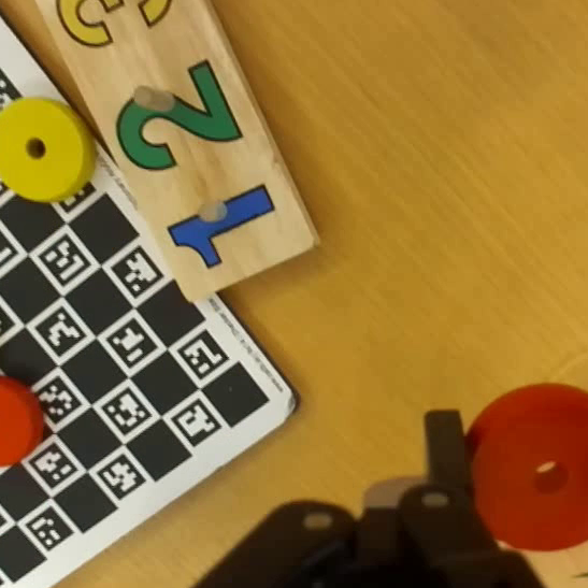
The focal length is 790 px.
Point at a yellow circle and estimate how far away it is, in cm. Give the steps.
Location: (43, 149)
Edge pixels: (17, 100), (66, 198)
Size in pixels = √((66 − 17)² + (198 − 100)²) = 110 px
Real size ≈ 3.7 cm
Depth = focal length × real size ÷ size in pixels = 790 × 3.7 ÷ 110 = 26.6 cm
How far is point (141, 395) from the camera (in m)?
0.31
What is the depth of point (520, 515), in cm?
16.6
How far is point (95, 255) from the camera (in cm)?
29.9
